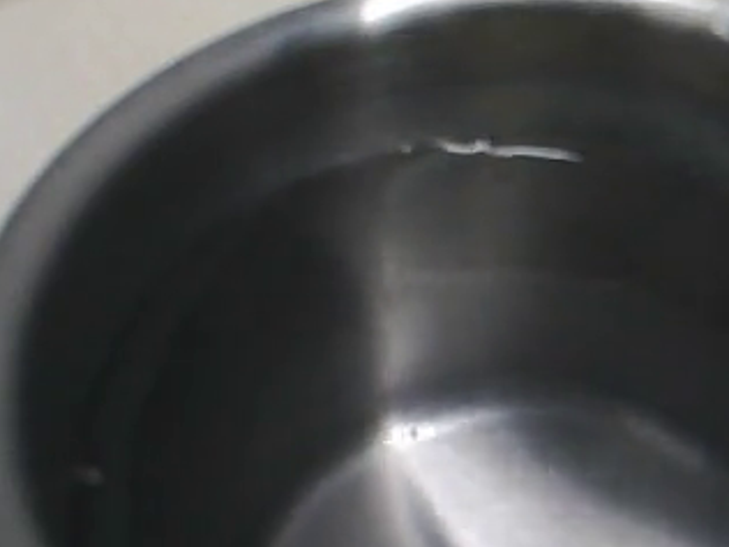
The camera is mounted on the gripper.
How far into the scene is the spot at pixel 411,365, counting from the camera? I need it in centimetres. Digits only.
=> 12.7
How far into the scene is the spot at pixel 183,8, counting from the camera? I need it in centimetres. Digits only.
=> 24.9
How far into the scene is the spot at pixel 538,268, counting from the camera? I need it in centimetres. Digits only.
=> 12.1
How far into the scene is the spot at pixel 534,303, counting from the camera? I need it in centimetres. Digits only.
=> 12.4
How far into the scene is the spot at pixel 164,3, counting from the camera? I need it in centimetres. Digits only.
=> 25.0
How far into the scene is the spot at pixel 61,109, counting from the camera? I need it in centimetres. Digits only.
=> 22.6
